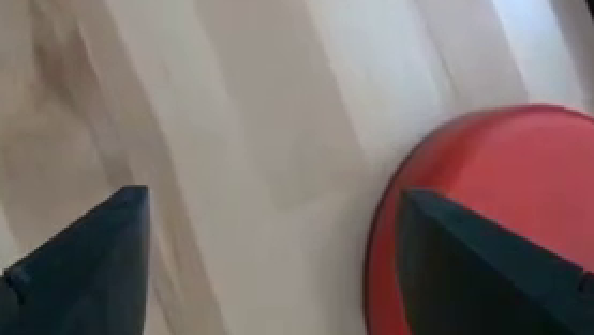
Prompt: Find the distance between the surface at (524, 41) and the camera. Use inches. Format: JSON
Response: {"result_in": 12.6}

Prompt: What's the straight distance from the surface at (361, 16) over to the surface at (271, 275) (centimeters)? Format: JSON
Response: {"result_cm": 10.9}

